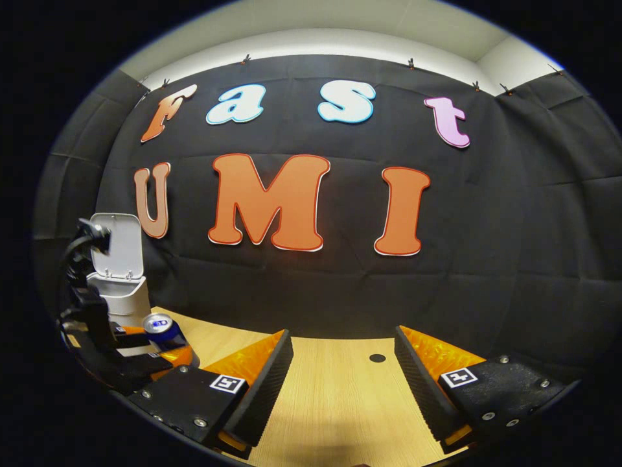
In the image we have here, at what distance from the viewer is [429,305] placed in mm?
591

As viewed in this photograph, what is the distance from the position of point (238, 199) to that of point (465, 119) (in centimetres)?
87.9

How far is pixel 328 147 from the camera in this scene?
555 millimetres

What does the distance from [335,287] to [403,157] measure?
49.4cm

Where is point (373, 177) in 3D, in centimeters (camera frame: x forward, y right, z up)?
(55.1, 17.5, 18.4)

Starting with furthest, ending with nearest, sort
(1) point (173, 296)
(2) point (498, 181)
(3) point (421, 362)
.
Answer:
(1) point (173, 296) → (2) point (498, 181) → (3) point (421, 362)

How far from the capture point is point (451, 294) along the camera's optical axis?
0.570 m

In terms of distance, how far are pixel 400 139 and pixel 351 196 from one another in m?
0.268

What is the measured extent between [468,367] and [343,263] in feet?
1.752

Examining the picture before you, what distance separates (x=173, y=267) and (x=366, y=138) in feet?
2.721

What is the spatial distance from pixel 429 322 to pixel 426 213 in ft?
1.475

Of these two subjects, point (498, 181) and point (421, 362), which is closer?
point (421, 362)

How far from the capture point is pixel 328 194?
56.5 cm

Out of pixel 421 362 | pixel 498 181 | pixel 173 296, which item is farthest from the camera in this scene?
pixel 173 296

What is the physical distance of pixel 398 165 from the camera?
542mm

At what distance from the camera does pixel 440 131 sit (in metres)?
0.517

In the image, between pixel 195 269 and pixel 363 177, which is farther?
pixel 195 269

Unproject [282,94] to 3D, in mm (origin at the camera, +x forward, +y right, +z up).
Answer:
(558, -115, 542)

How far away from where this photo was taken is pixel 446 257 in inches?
22.06

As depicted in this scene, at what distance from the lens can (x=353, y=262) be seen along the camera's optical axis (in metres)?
0.586

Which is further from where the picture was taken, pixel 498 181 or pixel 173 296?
pixel 173 296

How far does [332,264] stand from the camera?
23.29 inches

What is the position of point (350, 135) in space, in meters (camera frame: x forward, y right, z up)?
(0.546, 0.111, 0.332)
